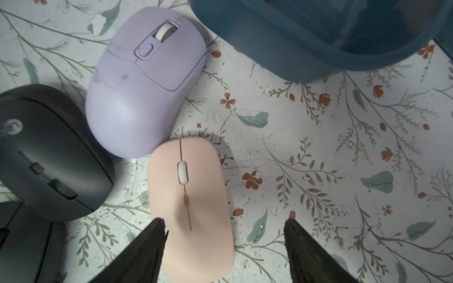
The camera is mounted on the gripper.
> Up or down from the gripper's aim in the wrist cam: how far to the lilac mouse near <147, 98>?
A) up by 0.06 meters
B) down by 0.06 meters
A)
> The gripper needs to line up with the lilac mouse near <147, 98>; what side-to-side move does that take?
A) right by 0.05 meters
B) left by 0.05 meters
B)
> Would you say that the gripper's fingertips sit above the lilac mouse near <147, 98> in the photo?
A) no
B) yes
A)
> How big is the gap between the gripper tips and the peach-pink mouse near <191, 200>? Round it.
0.04 meters.
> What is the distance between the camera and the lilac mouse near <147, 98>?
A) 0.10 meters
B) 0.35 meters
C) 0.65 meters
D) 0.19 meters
A)
